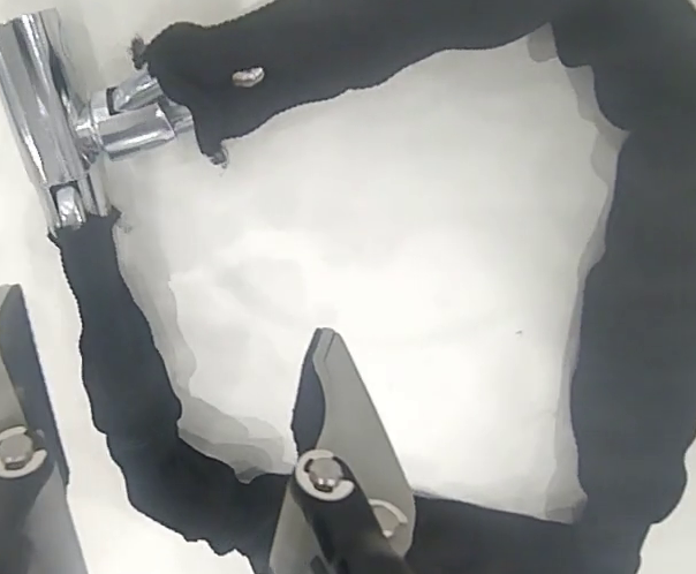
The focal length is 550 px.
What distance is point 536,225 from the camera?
0.168 metres

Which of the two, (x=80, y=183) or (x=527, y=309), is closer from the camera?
(x=80, y=183)

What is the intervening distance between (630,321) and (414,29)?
0.329 ft

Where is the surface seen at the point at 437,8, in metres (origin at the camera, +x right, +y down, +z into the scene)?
(0.016, -0.053, 0.119)

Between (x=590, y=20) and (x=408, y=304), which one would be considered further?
(x=408, y=304)

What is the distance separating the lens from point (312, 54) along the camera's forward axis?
12.0 cm

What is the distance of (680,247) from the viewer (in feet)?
0.515

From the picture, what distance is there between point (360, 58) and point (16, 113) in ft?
0.251

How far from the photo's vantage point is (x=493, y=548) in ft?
0.665

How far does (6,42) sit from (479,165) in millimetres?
118

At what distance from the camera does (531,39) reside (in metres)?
0.146

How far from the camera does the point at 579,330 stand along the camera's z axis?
18.5 centimetres

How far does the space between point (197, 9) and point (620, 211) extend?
0.378 feet

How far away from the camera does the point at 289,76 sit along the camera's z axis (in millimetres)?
122

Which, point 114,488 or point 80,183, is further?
point 114,488

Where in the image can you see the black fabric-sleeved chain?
(673, 220)

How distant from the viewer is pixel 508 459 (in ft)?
0.679

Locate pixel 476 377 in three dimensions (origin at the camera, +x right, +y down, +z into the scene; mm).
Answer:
(39, 29, 189)
